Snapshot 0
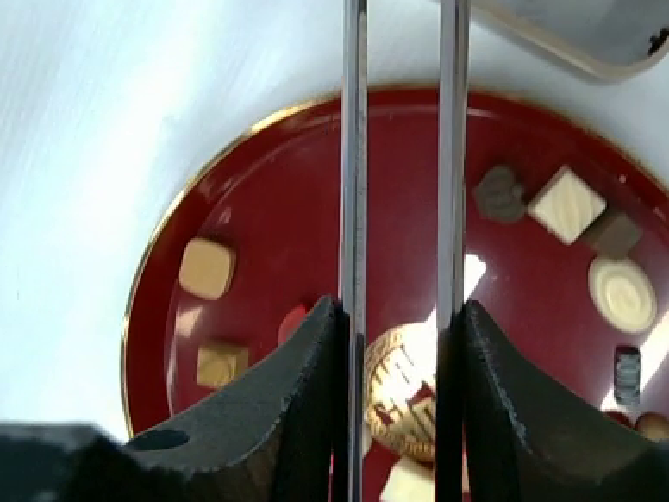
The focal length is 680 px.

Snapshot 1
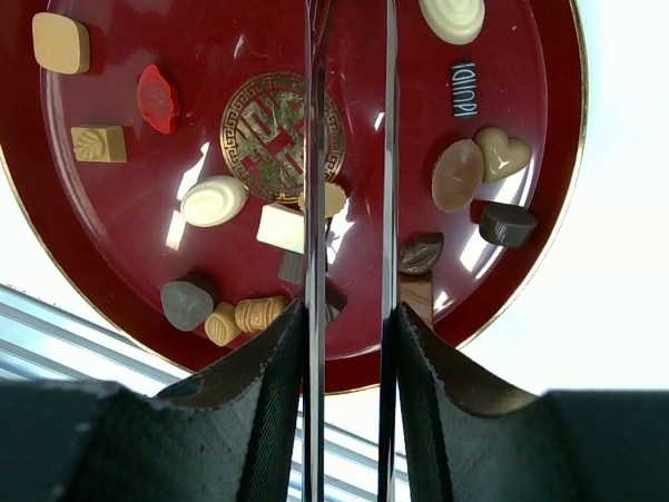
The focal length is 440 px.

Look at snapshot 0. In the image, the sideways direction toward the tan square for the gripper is right.
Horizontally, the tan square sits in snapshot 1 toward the left.
